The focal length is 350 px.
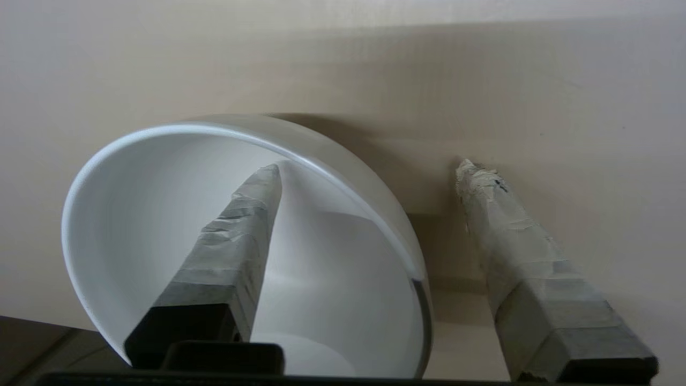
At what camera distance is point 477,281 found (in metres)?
0.156

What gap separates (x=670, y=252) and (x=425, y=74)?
118 mm

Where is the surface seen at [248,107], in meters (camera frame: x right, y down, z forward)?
(-0.040, -0.036, 0.144)

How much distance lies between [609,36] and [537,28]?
2.2cm

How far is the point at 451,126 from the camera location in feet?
0.427

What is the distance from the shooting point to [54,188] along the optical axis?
185 millimetres

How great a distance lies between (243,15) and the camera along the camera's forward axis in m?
0.128

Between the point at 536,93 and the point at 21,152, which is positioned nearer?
the point at 536,93

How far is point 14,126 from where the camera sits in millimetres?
172

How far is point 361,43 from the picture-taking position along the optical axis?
124 millimetres

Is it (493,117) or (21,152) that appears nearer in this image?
(493,117)

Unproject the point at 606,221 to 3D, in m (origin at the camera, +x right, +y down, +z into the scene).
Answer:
(0.102, 0.011, 0.132)

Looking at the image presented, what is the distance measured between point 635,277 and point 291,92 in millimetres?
160

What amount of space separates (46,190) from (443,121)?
0.210 m

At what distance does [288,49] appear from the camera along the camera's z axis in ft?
0.428

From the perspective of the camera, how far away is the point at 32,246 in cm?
20.8

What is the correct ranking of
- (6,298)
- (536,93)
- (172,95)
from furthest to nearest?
(6,298) → (172,95) → (536,93)

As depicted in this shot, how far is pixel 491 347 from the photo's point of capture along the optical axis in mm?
170

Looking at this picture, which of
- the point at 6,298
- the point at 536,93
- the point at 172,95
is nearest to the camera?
the point at 536,93

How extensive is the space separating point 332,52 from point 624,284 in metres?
0.152

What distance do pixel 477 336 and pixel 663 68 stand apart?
0.131m

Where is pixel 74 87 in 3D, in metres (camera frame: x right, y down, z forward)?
(-0.124, -0.048, 0.156)
